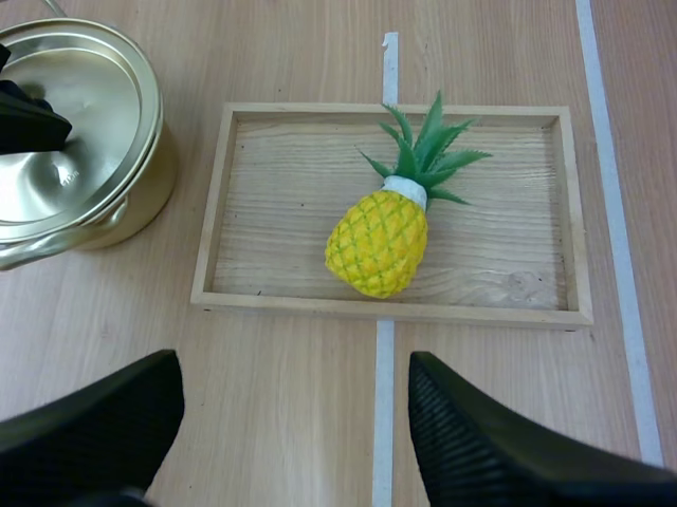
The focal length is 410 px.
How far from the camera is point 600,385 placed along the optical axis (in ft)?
0.868

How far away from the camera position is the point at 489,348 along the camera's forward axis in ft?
0.907

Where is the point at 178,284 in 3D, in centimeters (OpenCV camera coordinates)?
(-12.2, 2.0, 30.6)

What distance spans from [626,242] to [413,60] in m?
0.219

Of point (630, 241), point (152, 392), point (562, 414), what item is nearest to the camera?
point (152, 392)

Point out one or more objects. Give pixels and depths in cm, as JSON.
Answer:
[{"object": "pineapple", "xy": [379, 245], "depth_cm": 23.4}]

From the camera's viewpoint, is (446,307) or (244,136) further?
(244,136)

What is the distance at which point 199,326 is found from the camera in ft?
0.972

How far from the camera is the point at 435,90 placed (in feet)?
1.104

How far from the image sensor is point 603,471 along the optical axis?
0.184ft

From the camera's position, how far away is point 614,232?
0.292m

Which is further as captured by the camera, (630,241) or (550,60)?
(550,60)

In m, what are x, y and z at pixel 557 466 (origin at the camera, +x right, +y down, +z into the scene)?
(0.030, 0.029, 0.057)

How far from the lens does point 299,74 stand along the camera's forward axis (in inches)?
13.85

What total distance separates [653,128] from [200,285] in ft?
1.174

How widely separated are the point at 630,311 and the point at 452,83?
21.8 centimetres

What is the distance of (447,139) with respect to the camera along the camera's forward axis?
0.813ft

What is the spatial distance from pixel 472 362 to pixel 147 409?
0.225 meters
